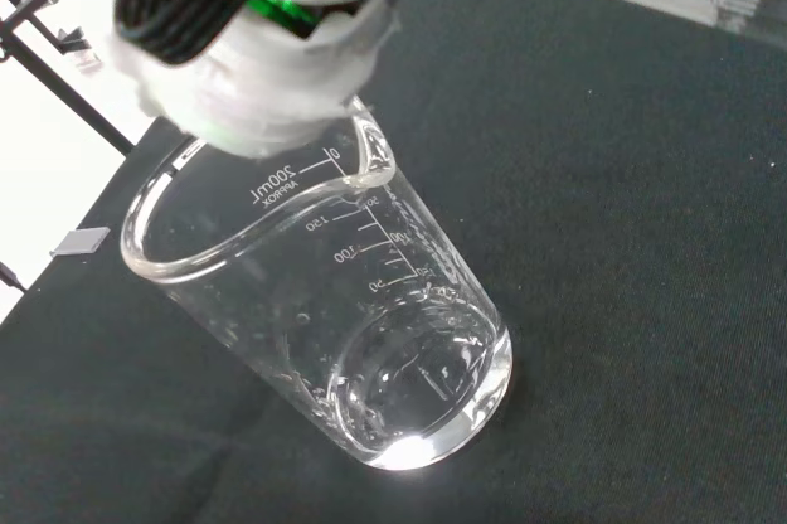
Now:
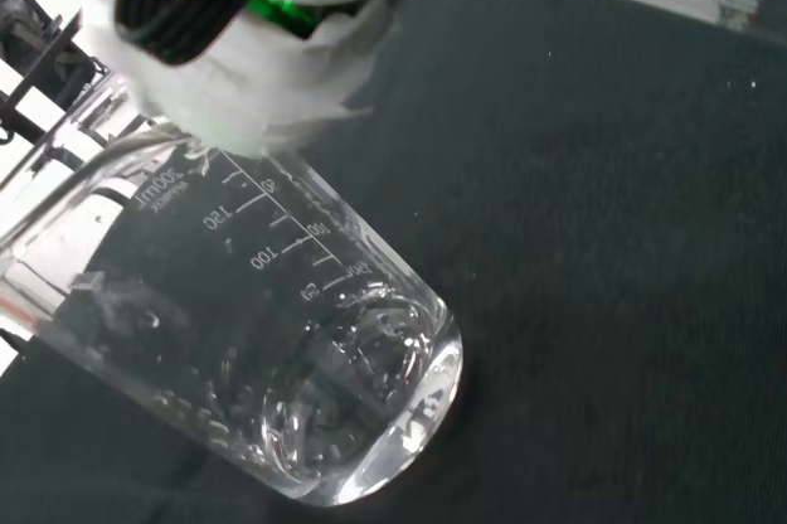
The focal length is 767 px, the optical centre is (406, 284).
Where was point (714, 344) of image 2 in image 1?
[729, 380]
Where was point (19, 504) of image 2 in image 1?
[56, 431]
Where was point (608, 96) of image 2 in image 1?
[644, 144]
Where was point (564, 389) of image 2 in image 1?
[602, 398]
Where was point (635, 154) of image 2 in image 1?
[667, 204]
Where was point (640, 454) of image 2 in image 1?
[665, 458]
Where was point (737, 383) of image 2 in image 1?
[746, 413]
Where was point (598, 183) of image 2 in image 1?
[633, 224]
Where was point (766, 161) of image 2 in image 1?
[779, 234]
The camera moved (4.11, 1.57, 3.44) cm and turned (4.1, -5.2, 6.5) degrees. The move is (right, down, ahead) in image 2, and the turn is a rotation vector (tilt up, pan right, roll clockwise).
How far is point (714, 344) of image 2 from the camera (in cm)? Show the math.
In image 1: (729, 380)
Lens distortion: small
Corrected for the turn = (729, 380) rotated by (-4.1, 5.2, -6.5) degrees = (831, 398)
Shift in x = 831 − 714 = 117 px
Pixels from centre = 831 − 406 = 425 px
Depth = (focal length × move right − pixels from centre × move ahead) / shift = (767 × 4.11 − 425 × 3.44) / 117 = (3152.37 − 1462) / 117 = 1690.37 / 117 = 14.4 cm
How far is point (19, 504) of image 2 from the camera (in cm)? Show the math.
In image 1: (56, 431)
Lens distortion: small
Corrected for the turn = (56, 431) rotated by (-4.1, 5.2, -6.5) degrees = (153, 517)
Shift in x = 153 − 19 = 134 px
Pixels from centre = 153 − 406 = -253 px
Depth = (focal length × move right − pixels from centre × move ahead) / shift = (767 × 4.11 − (-253) × 3.44) / 134 = (3152.37 − (-870.32)) / 134 = 4022.69 / 134 = 30.0 cm
